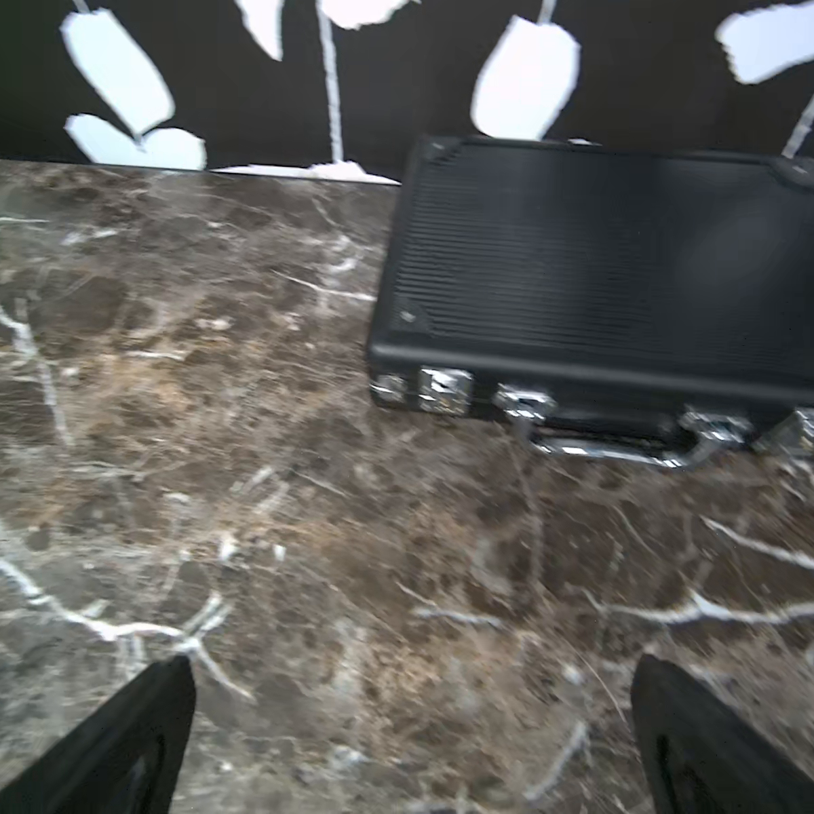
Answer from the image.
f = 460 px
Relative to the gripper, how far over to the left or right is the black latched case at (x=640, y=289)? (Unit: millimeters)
right by 139 mm

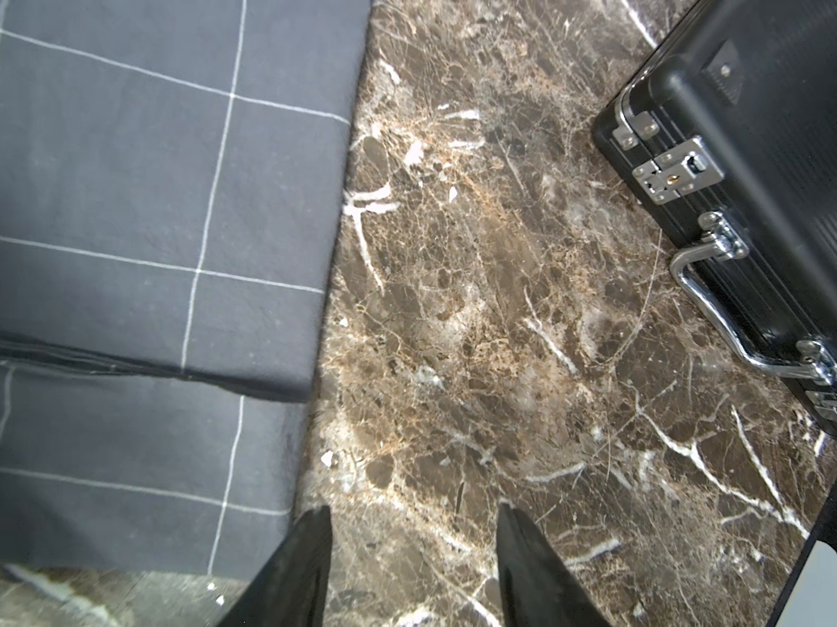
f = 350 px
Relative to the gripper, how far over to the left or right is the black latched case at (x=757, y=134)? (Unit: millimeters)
right by 182 mm

